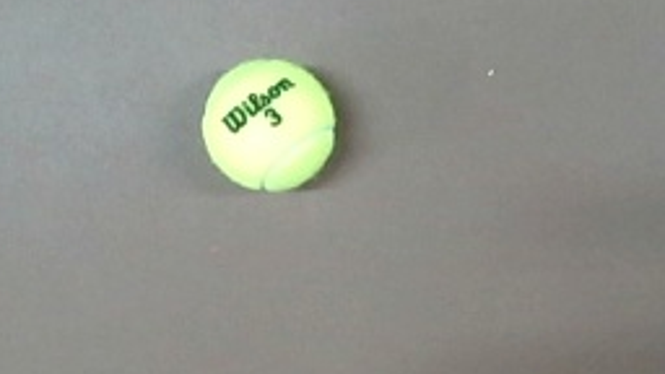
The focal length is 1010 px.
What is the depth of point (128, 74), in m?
0.558
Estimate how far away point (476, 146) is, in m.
0.562
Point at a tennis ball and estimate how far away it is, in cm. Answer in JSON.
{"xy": [266, 123], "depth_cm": 50.0}
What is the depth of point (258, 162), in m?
0.508
